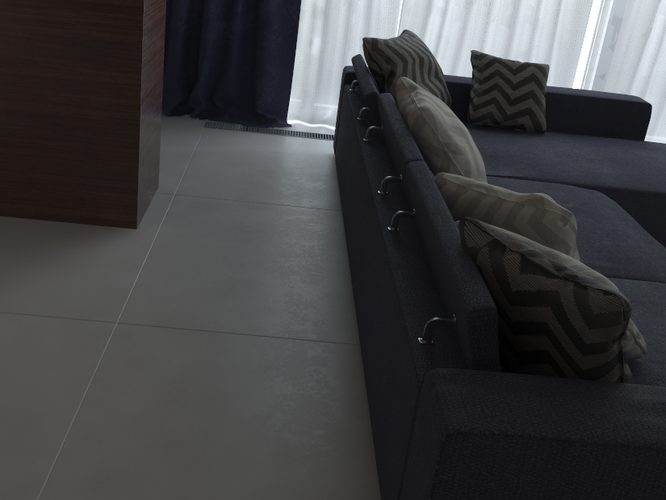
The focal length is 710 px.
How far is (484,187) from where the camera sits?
6.16 ft

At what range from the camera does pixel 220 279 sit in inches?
99.5

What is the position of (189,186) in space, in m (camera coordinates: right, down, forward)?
(-0.66, -0.29, 3.25)

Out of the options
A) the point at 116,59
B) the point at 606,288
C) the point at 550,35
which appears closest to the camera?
the point at 606,288

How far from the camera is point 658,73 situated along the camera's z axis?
4311 millimetres

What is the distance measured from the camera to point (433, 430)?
4.07 ft

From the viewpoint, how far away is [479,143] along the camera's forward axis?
325cm

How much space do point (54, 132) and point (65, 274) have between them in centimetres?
57

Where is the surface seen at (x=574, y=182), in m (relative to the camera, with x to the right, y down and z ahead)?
(1.01, -0.28, 3.02)

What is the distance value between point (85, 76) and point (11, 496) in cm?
150

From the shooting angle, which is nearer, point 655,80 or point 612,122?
point 612,122

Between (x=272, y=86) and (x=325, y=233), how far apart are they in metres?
1.56

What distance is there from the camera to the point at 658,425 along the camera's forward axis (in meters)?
1.25

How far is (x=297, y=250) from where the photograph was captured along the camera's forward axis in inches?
111

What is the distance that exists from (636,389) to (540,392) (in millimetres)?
189

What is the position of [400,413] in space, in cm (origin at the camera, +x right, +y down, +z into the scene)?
(14, 33, 152)

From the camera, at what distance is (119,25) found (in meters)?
2.44

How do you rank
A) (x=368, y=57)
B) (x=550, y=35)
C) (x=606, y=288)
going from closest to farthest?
(x=606, y=288)
(x=368, y=57)
(x=550, y=35)

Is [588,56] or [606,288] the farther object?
[588,56]

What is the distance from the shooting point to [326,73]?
4.26m

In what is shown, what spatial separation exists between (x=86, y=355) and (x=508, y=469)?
1.28 m

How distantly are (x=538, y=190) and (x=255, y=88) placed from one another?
2.00 meters

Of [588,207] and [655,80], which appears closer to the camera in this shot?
[588,207]
